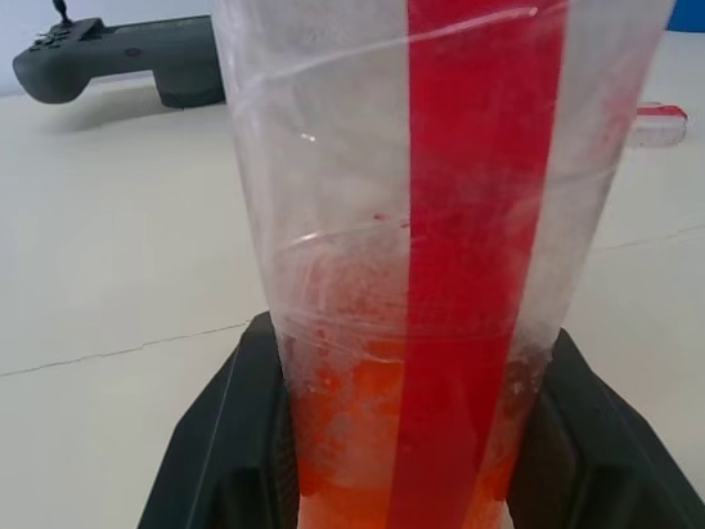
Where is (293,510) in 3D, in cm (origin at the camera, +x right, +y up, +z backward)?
(-0.8, -3.3, -6.8)

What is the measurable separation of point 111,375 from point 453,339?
0.148 meters

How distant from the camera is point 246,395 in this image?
64 millimetres

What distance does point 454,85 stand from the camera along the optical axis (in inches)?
2.46

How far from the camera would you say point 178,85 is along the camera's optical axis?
0.384m

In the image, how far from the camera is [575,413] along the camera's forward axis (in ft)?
0.203

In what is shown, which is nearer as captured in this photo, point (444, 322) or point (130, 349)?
point (444, 322)

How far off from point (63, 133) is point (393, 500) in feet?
1.289

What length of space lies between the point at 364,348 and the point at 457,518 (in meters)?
0.030

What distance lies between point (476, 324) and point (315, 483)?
0.108 feet

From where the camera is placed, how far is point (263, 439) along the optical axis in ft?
0.191

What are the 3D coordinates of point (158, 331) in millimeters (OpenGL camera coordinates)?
(-71, -25, -187)

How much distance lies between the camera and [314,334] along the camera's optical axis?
2.46 inches

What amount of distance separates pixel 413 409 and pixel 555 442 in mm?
18

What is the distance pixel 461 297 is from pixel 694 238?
0.197 meters

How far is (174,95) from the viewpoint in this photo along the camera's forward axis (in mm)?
390

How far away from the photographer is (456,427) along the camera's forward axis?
2.46 inches

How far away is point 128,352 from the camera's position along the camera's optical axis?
0.179 m

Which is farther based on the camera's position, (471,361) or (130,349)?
(130,349)

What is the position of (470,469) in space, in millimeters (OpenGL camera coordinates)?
(15, -27, -66)
